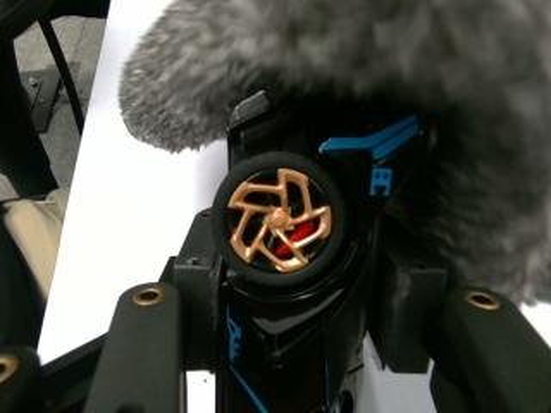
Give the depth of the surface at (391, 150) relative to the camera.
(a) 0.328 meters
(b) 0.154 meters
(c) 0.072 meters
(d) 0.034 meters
c
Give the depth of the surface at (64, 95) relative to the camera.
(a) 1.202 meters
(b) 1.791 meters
a
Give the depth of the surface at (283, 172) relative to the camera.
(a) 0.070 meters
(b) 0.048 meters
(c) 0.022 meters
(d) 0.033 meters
a
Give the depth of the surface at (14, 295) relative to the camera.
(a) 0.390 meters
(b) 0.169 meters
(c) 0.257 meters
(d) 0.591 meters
c
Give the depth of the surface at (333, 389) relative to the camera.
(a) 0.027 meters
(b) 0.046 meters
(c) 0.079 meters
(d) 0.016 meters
c
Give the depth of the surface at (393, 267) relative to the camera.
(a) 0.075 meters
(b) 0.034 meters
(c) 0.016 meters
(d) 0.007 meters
a
